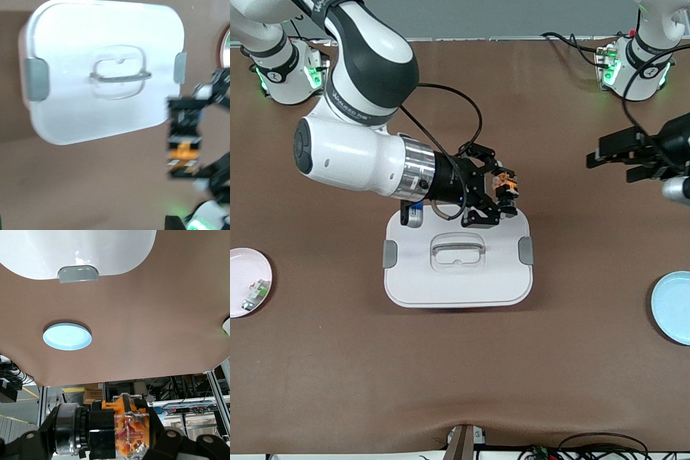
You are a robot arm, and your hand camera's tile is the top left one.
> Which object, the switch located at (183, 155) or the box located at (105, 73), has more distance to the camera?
the box
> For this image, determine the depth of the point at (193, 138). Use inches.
12.3 inches
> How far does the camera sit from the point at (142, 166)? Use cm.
81.6 centimeters
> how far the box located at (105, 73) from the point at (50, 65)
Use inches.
4.0 inches
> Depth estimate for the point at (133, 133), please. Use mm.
765 millimeters
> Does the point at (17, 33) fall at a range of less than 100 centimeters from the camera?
yes
